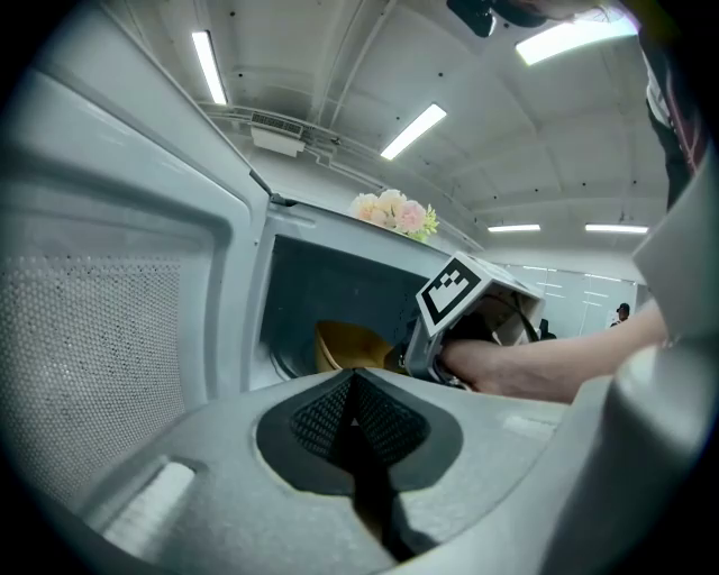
Point (447, 203) is how far from point (497, 225) in cm?
Answer: 155.5
please estimate depth for point (374, 298)
I need it in cm.
Answer: 44.7
Work out how much farther point (208, 323) lies from the camera than point (319, 408) does. I need it in cm.
Answer: 2.2
Now find how far point (390, 420) is from point (490, 179). I need it in cm.
Answer: 458.9
Point (374, 298) and point (319, 408): distance in cm?
Answer: 38.3
How far off is point (447, 203) from whoever took this picture in cm?
Answer: 371.1
What's the range from the camera to point (490, 179) in cm?
Answer: 276.0
